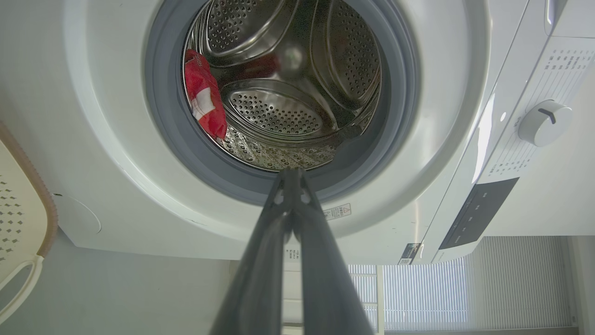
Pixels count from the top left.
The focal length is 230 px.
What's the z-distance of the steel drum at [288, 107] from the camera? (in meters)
0.70 m
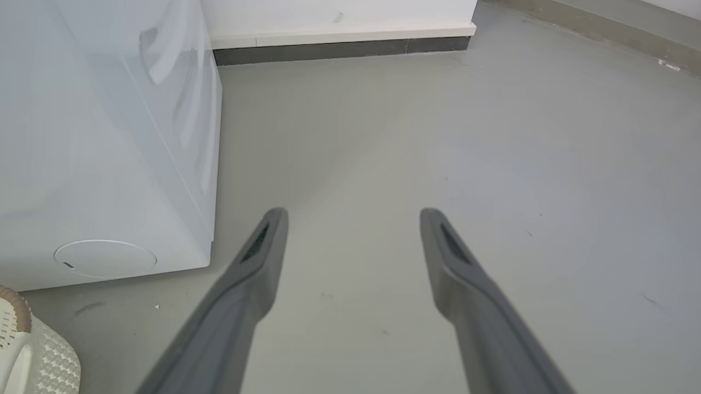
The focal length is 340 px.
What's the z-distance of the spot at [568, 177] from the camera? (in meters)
0.68 m
